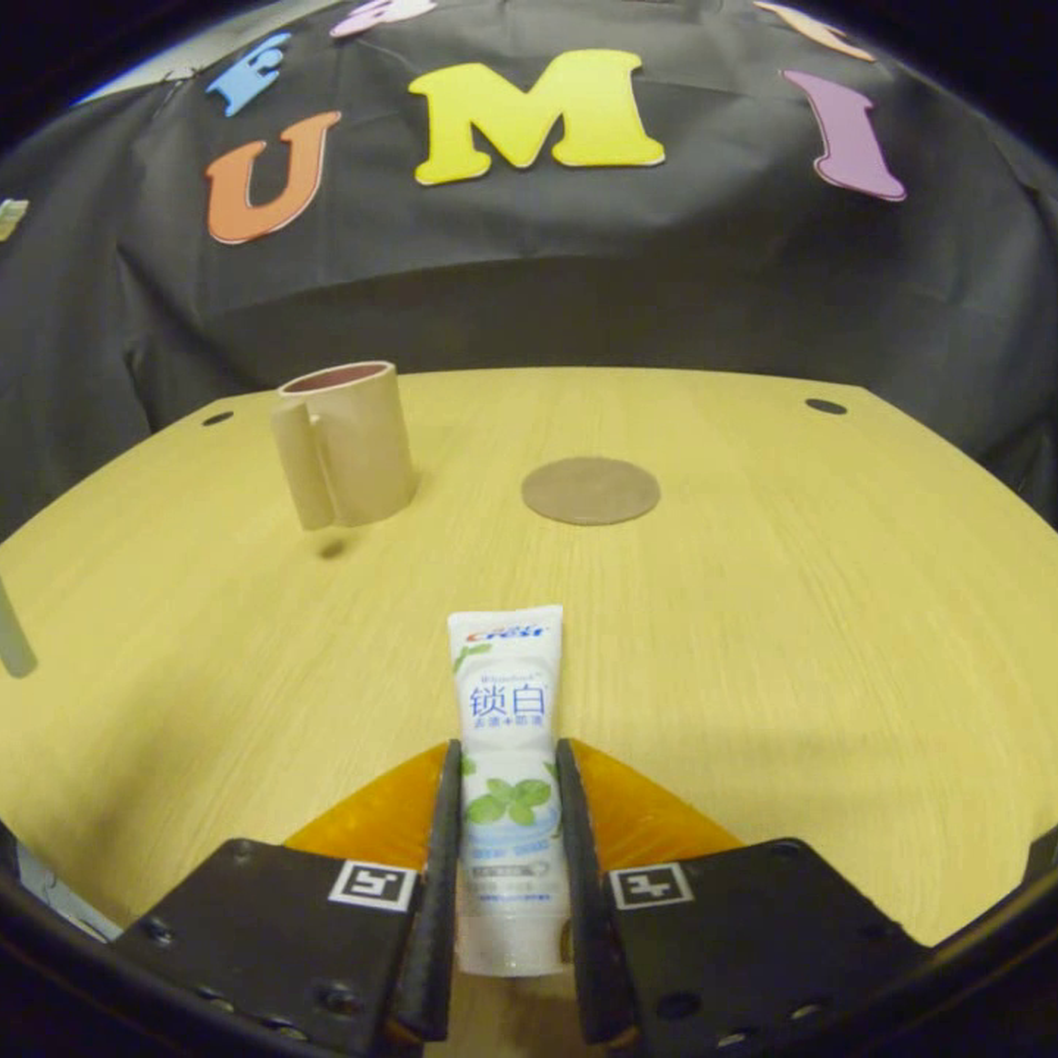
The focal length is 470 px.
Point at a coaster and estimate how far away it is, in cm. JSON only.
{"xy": [591, 490], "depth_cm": 31.7}
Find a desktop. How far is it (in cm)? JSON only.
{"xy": [825, 616], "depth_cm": 19.5}
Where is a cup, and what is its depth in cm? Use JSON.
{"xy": [341, 441], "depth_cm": 25.9}
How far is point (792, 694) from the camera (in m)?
0.161
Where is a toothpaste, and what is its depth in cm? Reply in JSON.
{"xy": [504, 736], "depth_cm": 12.7}
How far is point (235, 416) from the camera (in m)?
0.591
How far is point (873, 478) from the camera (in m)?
0.312
